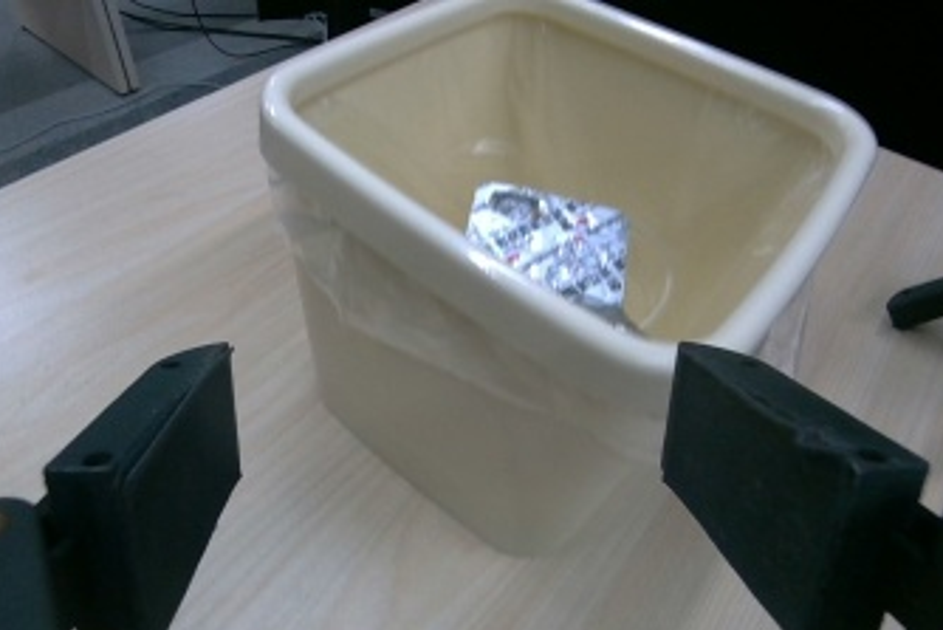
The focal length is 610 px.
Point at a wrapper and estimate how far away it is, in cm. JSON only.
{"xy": [549, 241], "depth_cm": 21.8}
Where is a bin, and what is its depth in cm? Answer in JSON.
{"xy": [509, 340], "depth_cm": 15.1}
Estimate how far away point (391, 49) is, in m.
0.219
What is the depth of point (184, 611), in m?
0.232
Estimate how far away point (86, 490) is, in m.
0.064
